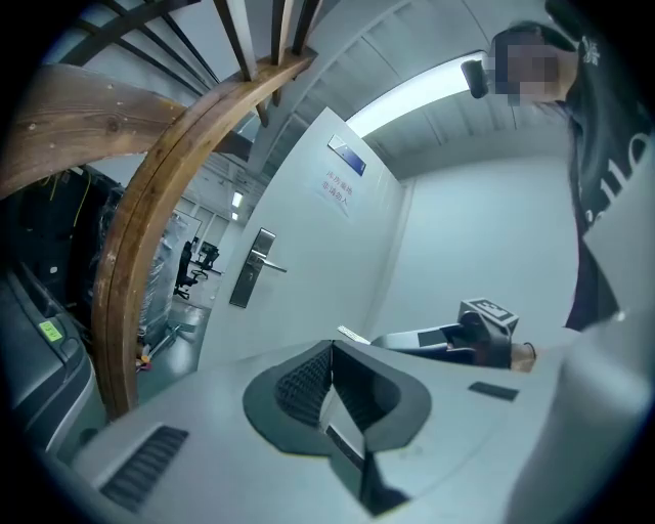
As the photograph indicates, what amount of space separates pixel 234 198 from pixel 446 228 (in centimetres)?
446.7

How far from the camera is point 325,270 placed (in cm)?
82.4

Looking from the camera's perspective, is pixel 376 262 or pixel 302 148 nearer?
pixel 302 148

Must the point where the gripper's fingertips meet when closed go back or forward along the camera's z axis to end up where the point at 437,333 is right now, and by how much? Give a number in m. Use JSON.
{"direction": "forward", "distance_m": 0.033}

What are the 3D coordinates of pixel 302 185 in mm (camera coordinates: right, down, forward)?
(-134, -383, 713)

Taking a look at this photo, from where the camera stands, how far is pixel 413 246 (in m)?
0.99

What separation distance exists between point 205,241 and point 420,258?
5899 millimetres

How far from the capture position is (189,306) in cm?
180.8

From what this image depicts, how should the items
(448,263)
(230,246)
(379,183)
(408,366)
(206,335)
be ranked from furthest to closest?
(230,246) > (379,183) > (448,263) > (206,335) > (408,366)

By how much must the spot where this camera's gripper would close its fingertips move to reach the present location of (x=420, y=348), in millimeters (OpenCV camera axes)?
(86, 36, 25)

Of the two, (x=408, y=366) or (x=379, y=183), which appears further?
(x=379, y=183)

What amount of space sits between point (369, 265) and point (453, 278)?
518mm

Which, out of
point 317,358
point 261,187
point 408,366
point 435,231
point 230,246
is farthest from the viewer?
point 230,246

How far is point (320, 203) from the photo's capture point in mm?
778

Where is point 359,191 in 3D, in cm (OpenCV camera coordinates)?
(19.1, -45.2, 91.9)

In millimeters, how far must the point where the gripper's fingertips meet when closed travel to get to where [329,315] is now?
789

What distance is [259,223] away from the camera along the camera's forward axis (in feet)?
2.04

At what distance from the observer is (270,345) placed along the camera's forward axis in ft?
2.23

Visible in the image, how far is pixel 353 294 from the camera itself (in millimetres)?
949

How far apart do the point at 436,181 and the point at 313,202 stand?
3.367 ft

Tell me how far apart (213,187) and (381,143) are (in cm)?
428.9

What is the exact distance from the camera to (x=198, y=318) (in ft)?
5.41

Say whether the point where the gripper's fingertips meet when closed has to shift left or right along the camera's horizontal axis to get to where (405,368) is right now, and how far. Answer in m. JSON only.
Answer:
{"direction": "right", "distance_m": 0.029}

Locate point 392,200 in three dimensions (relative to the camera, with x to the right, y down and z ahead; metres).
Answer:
(0.493, -0.494, 1.114)

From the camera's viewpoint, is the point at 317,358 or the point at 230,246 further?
the point at 230,246

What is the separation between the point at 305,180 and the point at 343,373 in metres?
0.81

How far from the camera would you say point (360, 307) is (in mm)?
996
